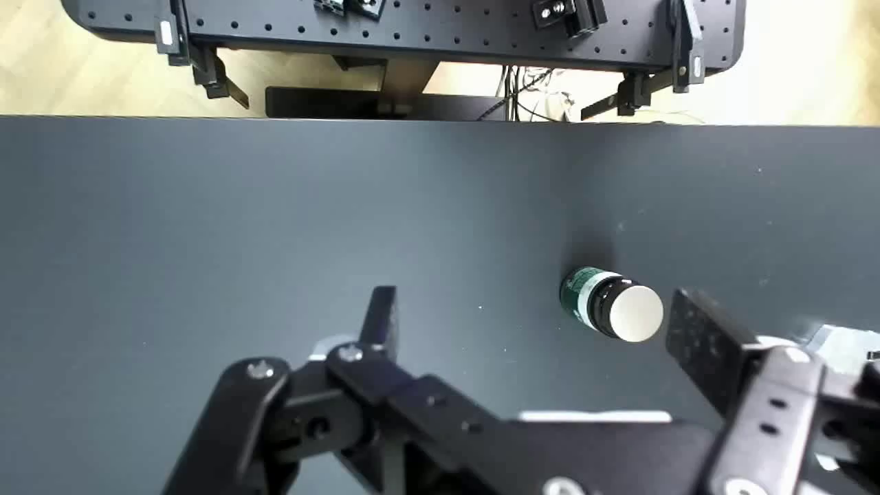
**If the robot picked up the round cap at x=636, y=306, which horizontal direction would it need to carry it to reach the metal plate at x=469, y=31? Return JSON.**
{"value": "left"}

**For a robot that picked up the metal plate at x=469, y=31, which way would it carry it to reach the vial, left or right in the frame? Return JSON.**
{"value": "right"}

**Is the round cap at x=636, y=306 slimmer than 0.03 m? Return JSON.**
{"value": false}

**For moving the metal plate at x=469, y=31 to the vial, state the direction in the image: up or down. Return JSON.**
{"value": "down"}

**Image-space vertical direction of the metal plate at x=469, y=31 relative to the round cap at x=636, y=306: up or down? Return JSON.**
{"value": "up"}

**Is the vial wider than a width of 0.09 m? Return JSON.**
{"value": false}

